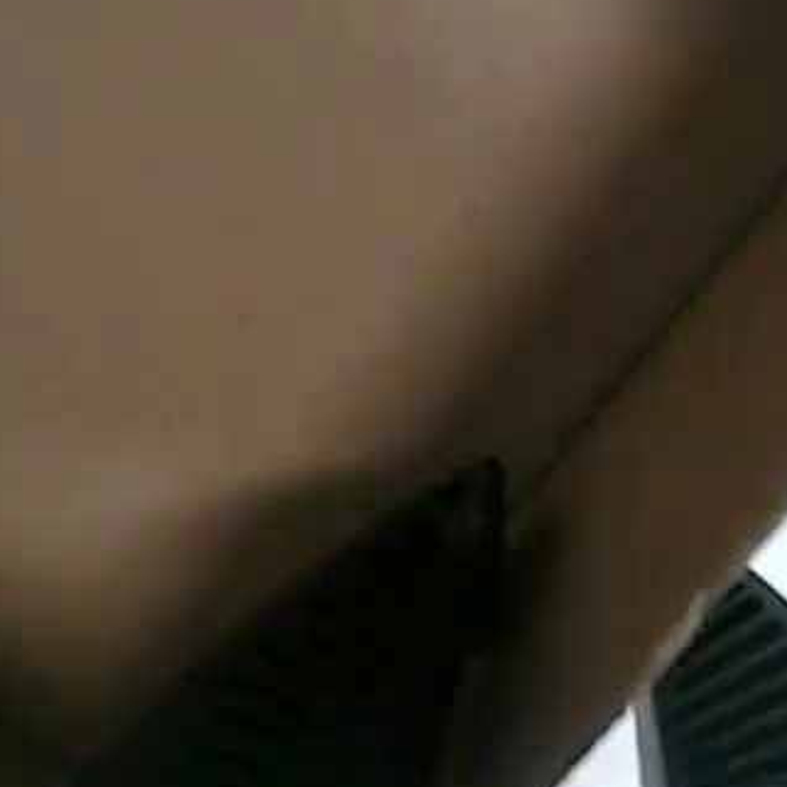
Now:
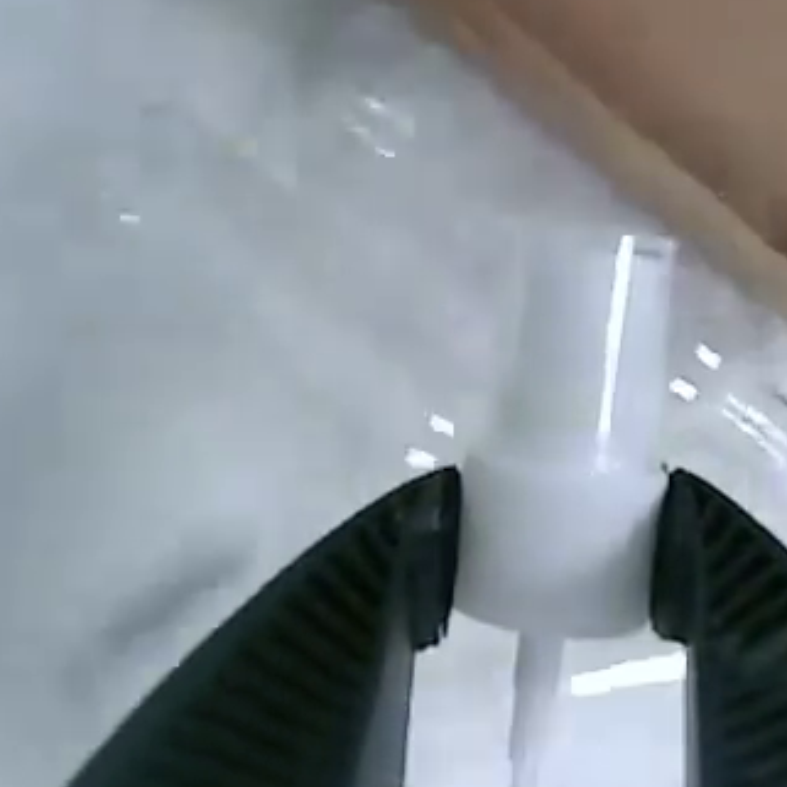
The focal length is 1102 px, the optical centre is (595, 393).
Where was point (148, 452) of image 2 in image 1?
out of view
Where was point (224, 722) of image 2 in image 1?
on the gripper
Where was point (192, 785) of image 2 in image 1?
on the gripper
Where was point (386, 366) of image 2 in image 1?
out of view
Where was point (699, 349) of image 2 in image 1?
out of view
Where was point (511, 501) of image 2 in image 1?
out of view
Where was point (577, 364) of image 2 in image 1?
out of view
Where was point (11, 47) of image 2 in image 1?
out of view
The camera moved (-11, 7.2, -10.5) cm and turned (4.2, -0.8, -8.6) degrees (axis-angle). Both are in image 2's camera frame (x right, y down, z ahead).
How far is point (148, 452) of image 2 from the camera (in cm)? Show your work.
Match in image 1: out of view, so can't triangulate
Depth by eye ≈ 24.0 cm
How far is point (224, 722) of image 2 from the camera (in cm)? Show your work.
Match in image 1: it moves with the camera, so can't triangulate
Depth by eye ≈ 9.2 cm
